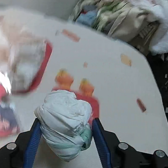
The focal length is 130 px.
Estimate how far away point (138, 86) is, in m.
0.314
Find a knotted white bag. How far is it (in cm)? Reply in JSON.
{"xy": [67, 121], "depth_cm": 9.6}
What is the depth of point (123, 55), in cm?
38.6
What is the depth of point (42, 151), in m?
0.165
